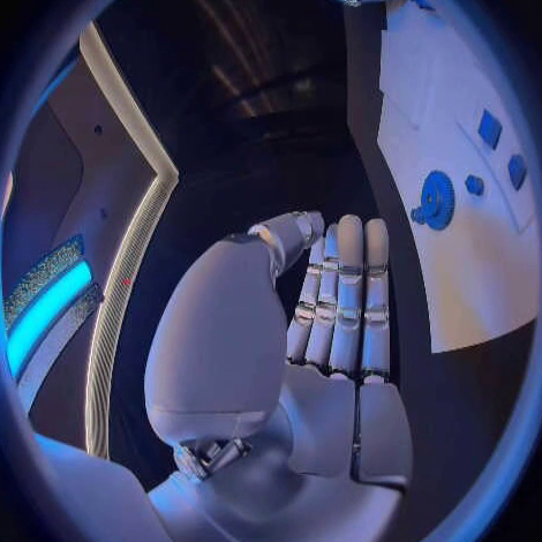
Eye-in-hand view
The depth of the spot at (141, 245) is 1.27 metres.
The spot at (143, 157) lies at roughly 1.21 metres from the camera.
From the look of it, the spot at (152, 165) is 1.32 metres from the camera.
The range from the camera to the spot at (155, 151) is 1.33 metres.
The spot at (143, 245) has a depth from the camera of 1.29 metres.
